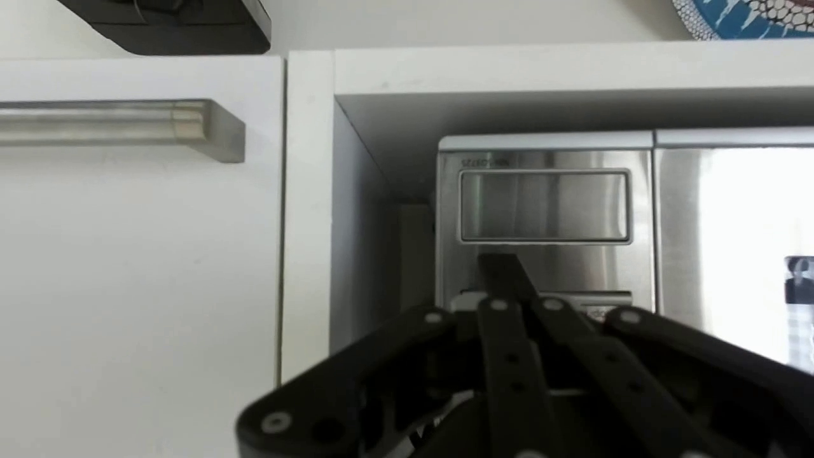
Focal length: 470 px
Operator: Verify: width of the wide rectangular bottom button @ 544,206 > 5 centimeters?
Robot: Nope
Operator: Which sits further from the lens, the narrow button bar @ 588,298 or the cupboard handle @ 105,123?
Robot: The narrow button bar
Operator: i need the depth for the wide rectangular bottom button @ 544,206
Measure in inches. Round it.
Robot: 8 inches
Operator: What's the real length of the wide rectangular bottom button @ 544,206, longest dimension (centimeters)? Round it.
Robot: 7 centimeters
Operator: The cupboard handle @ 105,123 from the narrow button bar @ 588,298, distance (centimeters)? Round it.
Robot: 19 centimeters
